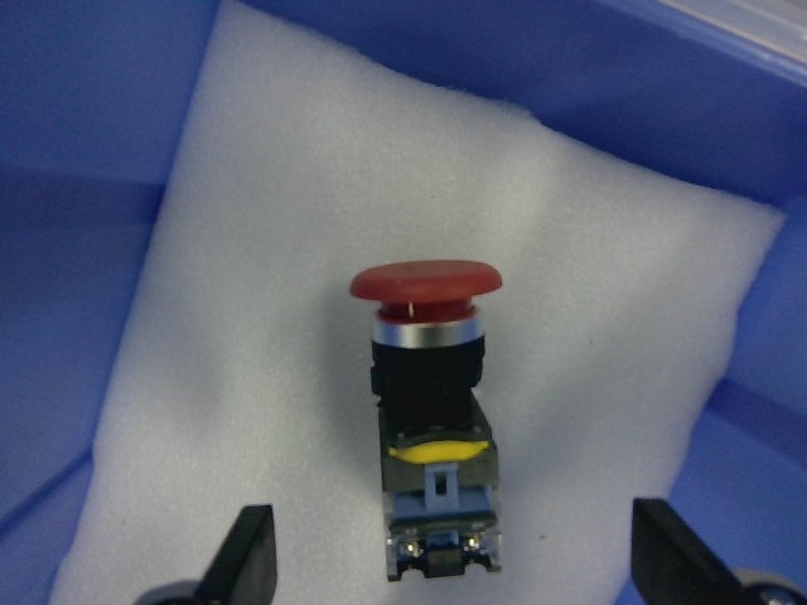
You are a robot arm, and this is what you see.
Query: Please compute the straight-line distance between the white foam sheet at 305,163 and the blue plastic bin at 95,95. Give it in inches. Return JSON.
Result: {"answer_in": 2.4}
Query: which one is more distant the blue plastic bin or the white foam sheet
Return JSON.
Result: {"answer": "white foam sheet"}
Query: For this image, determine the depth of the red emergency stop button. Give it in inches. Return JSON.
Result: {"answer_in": 5.6}
